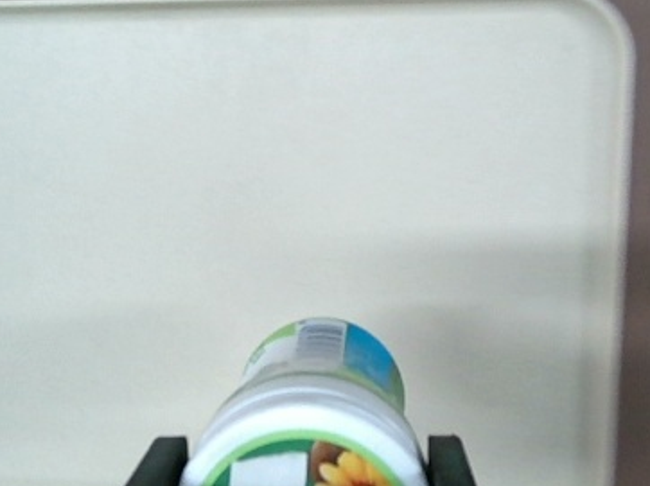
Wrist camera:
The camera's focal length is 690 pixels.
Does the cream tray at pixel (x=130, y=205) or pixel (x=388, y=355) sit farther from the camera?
cream tray at pixel (x=130, y=205)
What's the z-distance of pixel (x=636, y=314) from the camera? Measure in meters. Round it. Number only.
0.33
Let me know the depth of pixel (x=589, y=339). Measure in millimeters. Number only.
336
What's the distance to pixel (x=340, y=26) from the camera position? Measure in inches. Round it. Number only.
13
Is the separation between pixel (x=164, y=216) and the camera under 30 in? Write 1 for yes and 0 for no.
1
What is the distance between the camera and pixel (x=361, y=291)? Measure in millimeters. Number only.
345
